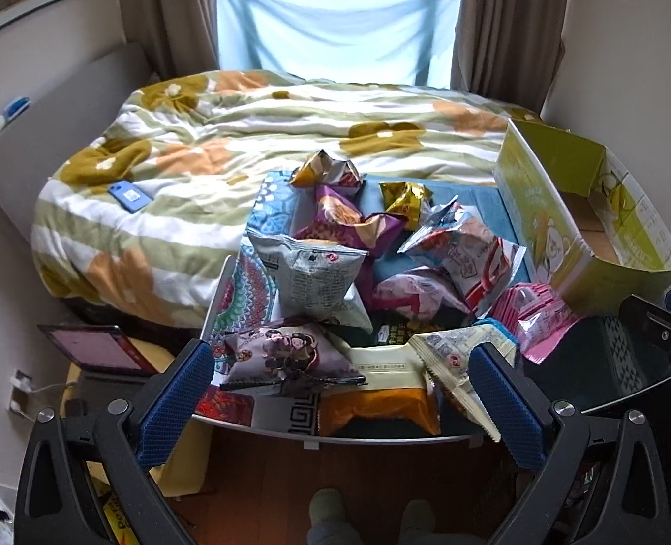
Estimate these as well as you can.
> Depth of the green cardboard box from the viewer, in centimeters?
Looks like 42.9 cm.
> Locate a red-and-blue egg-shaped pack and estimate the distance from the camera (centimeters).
This image doesn't seem to have a red-and-blue egg-shaped pack in it.
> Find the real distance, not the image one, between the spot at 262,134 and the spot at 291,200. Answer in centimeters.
That's roughly 64.0 cm.
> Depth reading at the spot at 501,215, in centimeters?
Maybe 45.3 cm.
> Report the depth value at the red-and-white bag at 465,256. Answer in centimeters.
I'd say 31.2 cm.
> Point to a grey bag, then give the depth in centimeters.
314,279, 26.0 cm
